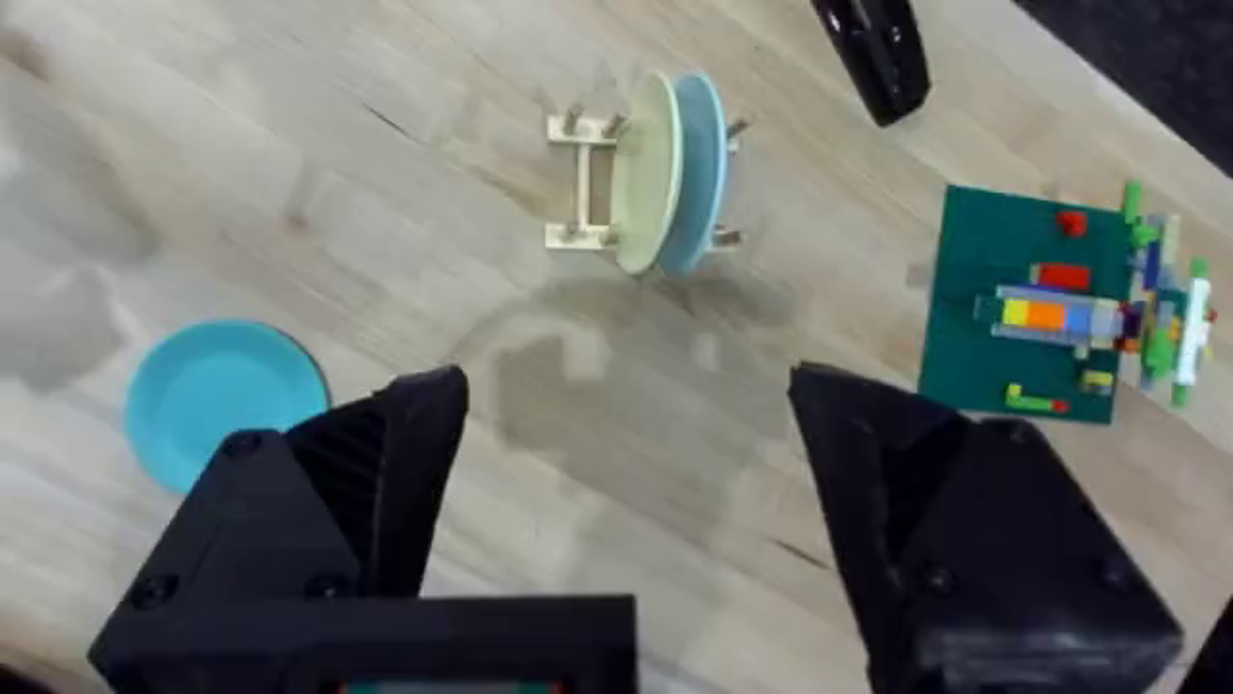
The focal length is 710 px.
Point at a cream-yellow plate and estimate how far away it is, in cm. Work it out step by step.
Position in the image: (648, 145)
Edge pixels: (639, 273), (655, 73)
Size in pixels = sqrt((655 - 639)^2 + (273 - 73)^2) = 201 px
Real size ≈ 11.1 cm
Distance from the camera = focal length * real size / size in pixels = 710 * 11.1 / 201 = 39.2 cm
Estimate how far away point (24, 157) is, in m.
0.413
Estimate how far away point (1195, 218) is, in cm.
54.4
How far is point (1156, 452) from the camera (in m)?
0.551
